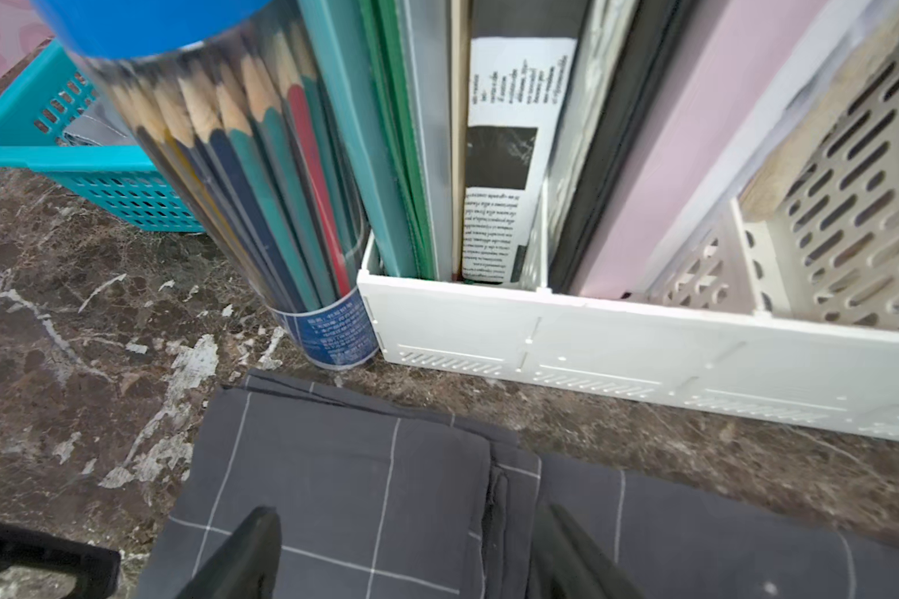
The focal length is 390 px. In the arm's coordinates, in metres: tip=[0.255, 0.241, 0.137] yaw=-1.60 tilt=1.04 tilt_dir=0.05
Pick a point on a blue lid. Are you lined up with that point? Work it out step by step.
Blue lid: pixel (116, 10)
Going straight down, the gripper lands at: (433, 553)
Error right in the image ≈ -0.052 m
Error up in the image ≈ 0.085 m
Image right, in the arm's axes = (cos(yaw), sin(yaw)) = (cos(-1.60), sin(-1.60)) = (-0.029, -1.000)
Image up, in the arm's axes = (-sin(yaw), cos(yaw)) = (1.000, -0.029)
Move = error right * image right + error up * image up = -0.052 * (-0.029, -1.000) + 0.085 * (1.000, -0.029) = (0.087, 0.050) m
Target = tip + move = (0.255, 0.241) + (0.087, 0.050) = (0.342, 0.291) m
Length of the move = sqrt(0.087^2 + 0.050^2) = 0.100 m
Lined up (within 0.02 m)? 0.100 >= 0.02, so no
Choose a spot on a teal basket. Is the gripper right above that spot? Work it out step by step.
Teal basket: pixel (109, 184)
Going straight down, the gripper lands at: (433, 553)
Error right in the image ≈ -0.208 m
Error up in the image ≈ 0.196 m
Image right, in the arm's axes = (cos(yaw), sin(yaw)) = (cos(-1.60), sin(-1.60)) = (-0.029, -1.000)
Image up, in the arm's axes = (-sin(yaw), cos(yaw)) = (1.000, -0.029)
Move = error right * image right + error up * image up = -0.208 * (-0.029, -1.000) + 0.196 * (1.000, -0.029) = (0.202, 0.202) m
Target = tip + move = (0.255, 0.241) + (0.202, 0.202) = (0.457, 0.443) m
Length of the move = sqrt(0.202^2 + 0.202^2) = 0.286 m
Lined up (within 0.02 m)? 0.286 >= 0.02, so no
